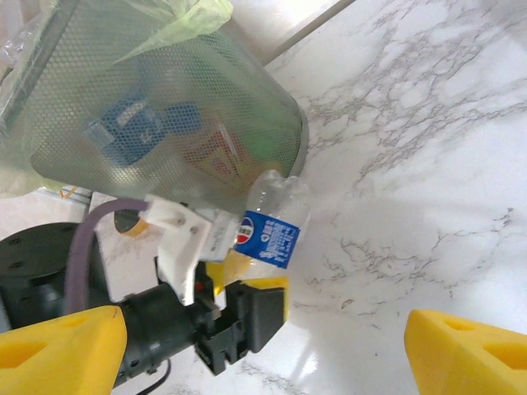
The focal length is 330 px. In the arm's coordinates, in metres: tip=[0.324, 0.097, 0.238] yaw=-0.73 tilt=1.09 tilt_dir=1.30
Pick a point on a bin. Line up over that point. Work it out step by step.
Bin: at (165, 107)
Spot straight below the gripper: (456, 353)
Gap right in the image: about -0.127 m
Gap up in the image: about 0.178 m
Image right, in the arm's axes = (cos(yaw), sin(yaw)) = (cos(-0.73), sin(-0.73)) = (0.745, -0.667)
Image up, in the arm's axes = (-sin(yaw), cos(yaw)) = (0.667, 0.745)
Move = gap right * image right + gap up * image up = -0.127 * (0.745, -0.667) + 0.178 * (0.667, 0.745) = (0.024, 0.217) m
Goal = tip + move = (0.324, 0.097) + (0.024, 0.217) = (0.348, 0.314) m
Length of the move = sqrt(0.024^2 + 0.217^2) = 0.218 m
Lined up before moving (within 0.02 m)? 0.218 >= 0.02, so no
